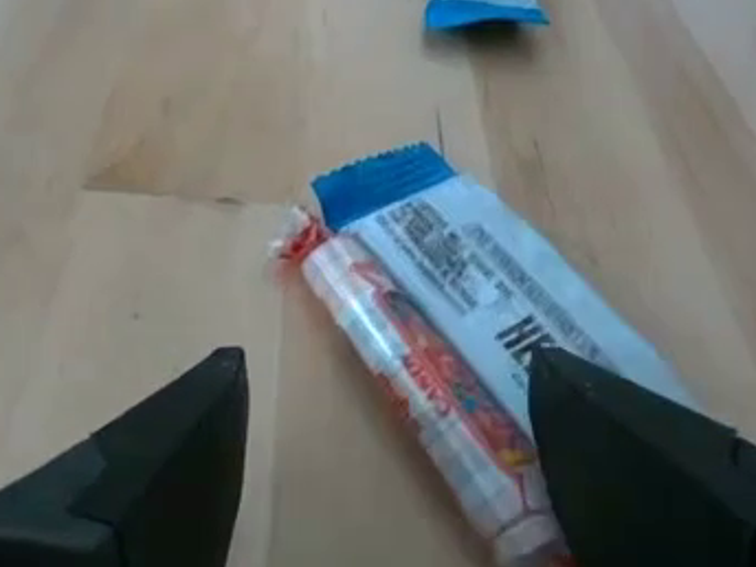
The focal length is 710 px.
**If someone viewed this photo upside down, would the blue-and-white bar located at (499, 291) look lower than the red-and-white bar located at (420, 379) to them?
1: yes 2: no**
1

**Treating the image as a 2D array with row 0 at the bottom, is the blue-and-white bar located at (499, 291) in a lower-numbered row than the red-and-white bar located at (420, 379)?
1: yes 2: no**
2

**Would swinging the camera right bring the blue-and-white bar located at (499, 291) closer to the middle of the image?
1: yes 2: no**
1

